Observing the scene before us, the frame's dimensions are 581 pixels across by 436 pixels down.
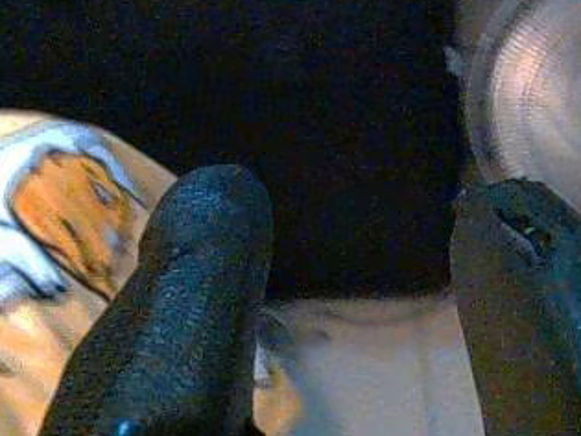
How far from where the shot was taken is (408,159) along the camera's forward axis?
1010 millimetres

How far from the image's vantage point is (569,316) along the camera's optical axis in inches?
2.67

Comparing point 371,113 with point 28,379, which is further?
point 371,113

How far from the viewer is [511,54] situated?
0.967 metres

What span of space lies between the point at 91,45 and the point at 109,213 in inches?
17.27

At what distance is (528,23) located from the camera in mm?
953

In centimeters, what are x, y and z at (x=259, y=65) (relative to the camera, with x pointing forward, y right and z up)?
(95.7, -4.1, 19.6)

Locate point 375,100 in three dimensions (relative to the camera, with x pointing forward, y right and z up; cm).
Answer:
(96.1, 10.9, 15.1)

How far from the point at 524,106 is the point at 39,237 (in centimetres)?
66.0

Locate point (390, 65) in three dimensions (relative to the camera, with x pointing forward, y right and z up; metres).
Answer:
(0.934, 0.125, 0.192)

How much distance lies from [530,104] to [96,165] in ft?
1.920

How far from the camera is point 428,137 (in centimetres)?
99.4

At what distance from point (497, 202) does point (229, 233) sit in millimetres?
31

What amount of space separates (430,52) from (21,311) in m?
0.619

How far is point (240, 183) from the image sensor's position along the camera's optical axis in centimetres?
9.4

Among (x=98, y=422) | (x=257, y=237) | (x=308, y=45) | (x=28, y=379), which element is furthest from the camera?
(x=308, y=45)

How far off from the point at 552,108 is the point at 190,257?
96.2cm

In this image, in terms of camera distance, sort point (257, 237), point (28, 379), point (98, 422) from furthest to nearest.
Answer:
point (28, 379) > point (257, 237) > point (98, 422)

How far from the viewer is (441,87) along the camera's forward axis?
0.977m

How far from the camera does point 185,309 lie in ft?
0.229

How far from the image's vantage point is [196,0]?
93.3 cm

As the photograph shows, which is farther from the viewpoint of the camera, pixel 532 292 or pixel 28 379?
pixel 28 379

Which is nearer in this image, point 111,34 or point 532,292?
point 532,292
